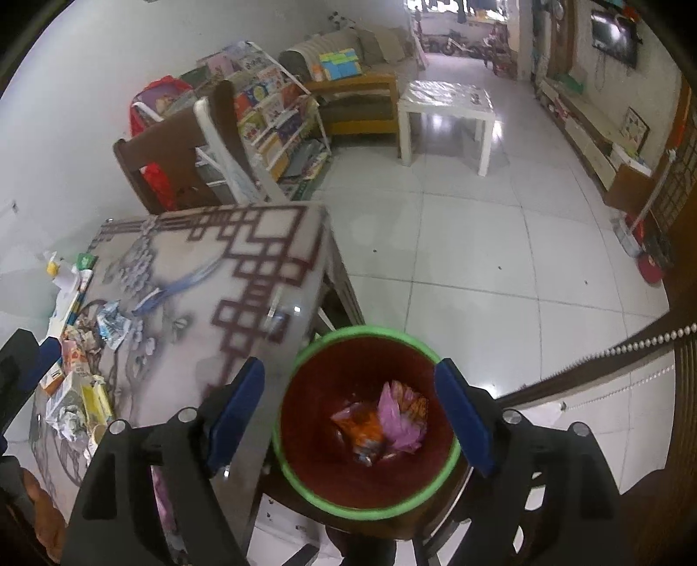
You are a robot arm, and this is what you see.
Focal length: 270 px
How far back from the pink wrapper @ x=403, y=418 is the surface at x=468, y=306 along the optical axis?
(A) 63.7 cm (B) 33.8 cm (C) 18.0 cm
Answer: A
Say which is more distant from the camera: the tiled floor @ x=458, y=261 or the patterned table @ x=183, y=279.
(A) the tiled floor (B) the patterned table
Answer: A
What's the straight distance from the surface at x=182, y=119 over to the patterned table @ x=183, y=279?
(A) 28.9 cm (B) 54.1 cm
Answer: A
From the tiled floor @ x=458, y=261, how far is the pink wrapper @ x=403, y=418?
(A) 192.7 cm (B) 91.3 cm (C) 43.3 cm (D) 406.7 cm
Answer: B
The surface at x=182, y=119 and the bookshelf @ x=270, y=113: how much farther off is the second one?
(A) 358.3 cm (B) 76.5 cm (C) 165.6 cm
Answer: B
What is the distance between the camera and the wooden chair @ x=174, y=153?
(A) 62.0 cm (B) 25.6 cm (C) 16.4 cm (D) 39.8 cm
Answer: D
